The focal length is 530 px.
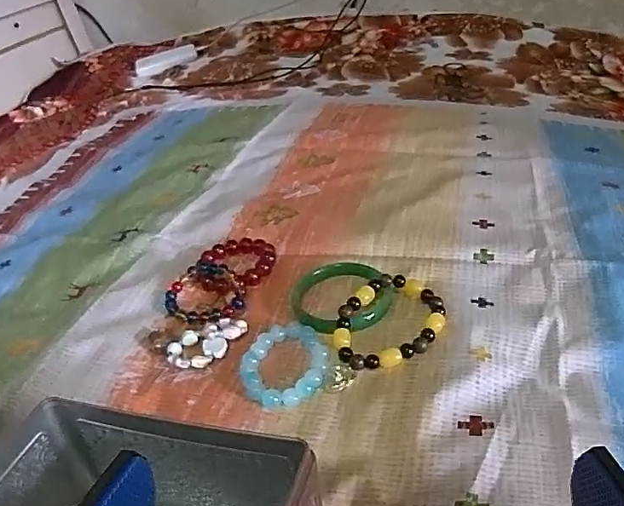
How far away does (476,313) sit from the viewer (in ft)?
1.148

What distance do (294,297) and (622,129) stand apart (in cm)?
59.2

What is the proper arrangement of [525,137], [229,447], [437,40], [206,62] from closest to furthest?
[229,447]
[525,137]
[437,40]
[206,62]

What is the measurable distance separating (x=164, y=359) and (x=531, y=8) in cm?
100.9

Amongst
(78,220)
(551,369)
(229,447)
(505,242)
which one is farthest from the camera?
(78,220)

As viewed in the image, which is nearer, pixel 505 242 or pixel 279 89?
pixel 505 242

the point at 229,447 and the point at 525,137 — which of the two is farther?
the point at 525,137

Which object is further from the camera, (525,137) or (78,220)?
(525,137)

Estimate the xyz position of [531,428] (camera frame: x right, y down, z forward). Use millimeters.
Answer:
(120, 95, 258)

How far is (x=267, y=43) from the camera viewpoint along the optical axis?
1092 millimetres

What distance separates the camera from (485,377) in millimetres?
298

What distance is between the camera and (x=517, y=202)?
48.2 cm

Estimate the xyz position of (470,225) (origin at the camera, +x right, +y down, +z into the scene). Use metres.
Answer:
(0.140, -0.026, 0.450)

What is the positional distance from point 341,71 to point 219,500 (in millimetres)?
834

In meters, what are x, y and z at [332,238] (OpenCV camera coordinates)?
(0.017, -0.012, 0.457)

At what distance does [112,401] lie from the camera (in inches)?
12.32

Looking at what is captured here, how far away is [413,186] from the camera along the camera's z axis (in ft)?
1.731

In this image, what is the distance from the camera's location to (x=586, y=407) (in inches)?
10.51

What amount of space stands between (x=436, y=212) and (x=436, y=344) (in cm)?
17.7

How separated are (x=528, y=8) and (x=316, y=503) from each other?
1.077 m

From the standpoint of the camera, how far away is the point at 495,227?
0.443m

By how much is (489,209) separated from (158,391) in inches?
13.16

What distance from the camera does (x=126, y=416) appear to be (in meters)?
0.219
